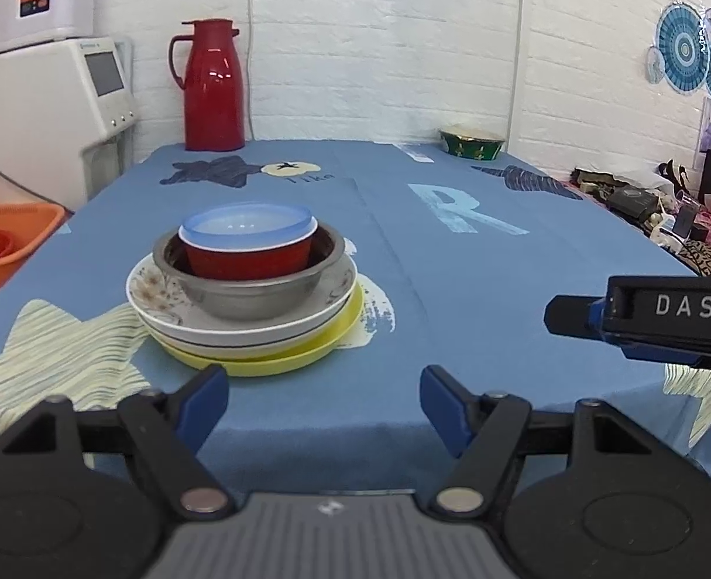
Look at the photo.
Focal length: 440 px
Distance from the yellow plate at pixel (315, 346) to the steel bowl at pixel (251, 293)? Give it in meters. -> approx 0.056 m
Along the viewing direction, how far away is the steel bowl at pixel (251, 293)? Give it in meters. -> The steel bowl at pixel (251, 293) sits about 0.276 m away.
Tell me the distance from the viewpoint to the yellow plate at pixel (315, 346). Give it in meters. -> Around 0.292 m.
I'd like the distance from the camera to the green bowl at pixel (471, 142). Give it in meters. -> Depth: 0.898 m.
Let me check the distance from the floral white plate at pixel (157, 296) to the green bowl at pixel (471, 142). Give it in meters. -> Estimated: 0.782 m.
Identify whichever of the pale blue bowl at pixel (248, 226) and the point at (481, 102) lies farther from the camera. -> My answer is the point at (481, 102).
